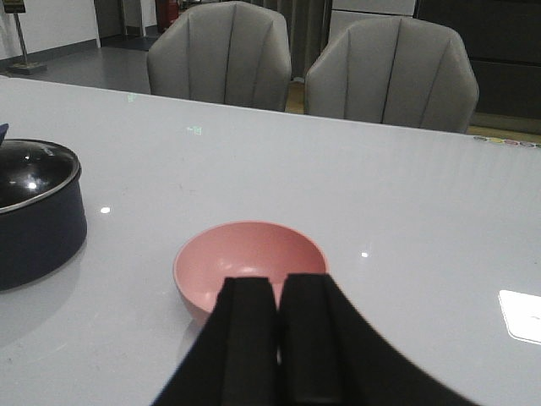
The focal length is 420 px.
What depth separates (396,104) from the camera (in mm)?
1274

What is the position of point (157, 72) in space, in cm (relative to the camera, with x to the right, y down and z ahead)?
(-36.3, -39.4, 136.8)

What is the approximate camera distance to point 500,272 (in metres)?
0.46

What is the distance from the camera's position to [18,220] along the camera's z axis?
1.197 feet

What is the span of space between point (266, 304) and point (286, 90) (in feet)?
4.04

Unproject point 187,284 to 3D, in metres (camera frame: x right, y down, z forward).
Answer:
(-0.073, 0.083, 0.376)

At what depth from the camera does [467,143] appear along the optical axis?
79.2 cm

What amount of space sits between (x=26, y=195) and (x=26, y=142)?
6.4 cm

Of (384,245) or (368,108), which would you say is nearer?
(384,245)

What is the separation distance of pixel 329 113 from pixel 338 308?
3.991ft

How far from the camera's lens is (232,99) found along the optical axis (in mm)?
1440

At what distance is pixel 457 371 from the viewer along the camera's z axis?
1.131 feet

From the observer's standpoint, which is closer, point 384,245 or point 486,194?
point 384,245

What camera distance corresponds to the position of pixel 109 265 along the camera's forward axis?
439mm

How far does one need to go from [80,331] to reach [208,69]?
119.3 centimetres

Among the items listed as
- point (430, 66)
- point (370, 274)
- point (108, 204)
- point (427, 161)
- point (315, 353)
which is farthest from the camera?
point (430, 66)

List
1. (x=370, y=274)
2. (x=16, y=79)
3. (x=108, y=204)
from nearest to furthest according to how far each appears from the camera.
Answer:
(x=370, y=274) → (x=108, y=204) → (x=16, y=79)

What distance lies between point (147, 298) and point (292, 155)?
39.0 cm

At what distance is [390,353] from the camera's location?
0.08 metres

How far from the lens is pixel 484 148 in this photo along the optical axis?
0.77m

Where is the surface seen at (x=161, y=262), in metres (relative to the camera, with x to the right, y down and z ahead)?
(-0.115, 0.075, 0.447)

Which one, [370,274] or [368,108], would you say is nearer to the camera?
[370,274]
